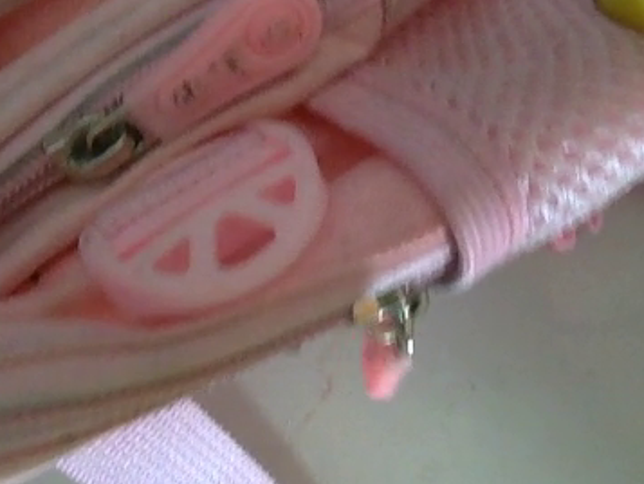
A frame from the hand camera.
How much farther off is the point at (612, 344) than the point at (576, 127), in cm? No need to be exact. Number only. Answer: 12
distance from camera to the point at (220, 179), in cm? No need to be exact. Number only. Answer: 11
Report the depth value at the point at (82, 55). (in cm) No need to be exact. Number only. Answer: 11
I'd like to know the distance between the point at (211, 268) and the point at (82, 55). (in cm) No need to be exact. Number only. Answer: 4
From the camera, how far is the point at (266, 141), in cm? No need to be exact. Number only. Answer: 11
